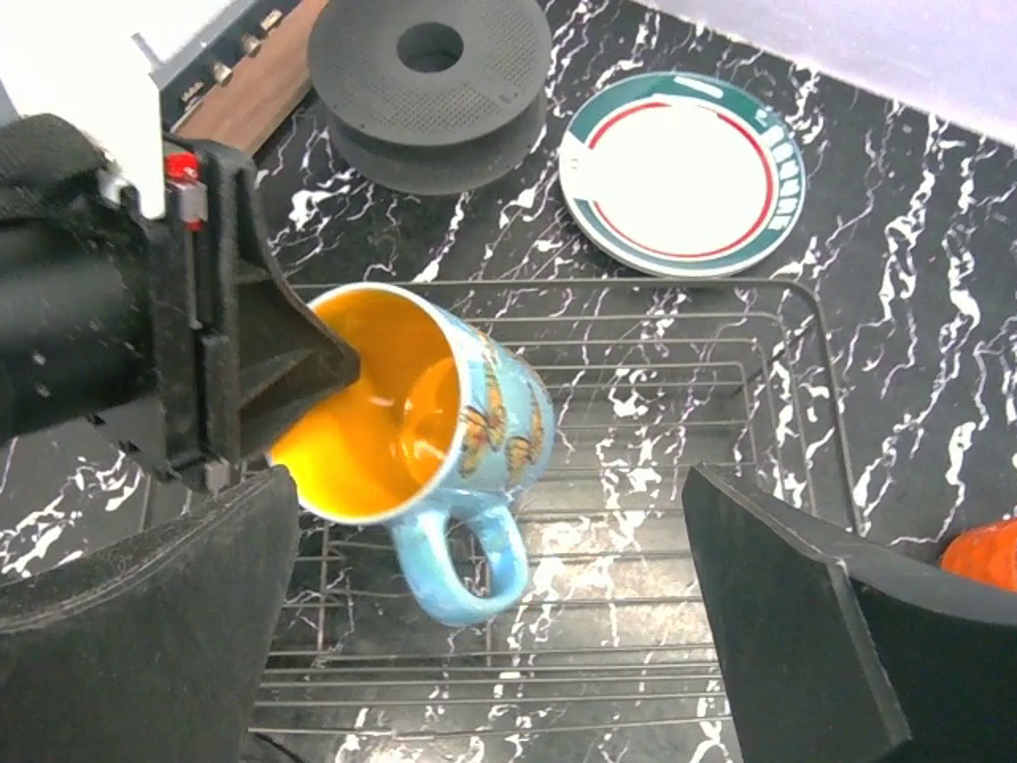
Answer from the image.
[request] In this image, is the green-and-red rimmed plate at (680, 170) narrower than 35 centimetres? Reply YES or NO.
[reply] YES.
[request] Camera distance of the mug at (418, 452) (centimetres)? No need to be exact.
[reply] Approximately 30 centimetres.
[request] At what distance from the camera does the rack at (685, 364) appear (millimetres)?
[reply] Approximately 532 millimetres.
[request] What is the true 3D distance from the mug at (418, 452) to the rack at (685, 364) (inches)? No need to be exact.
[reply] Approximately 12 inches.
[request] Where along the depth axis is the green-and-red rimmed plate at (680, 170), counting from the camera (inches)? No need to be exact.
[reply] Approximately 23 inches.
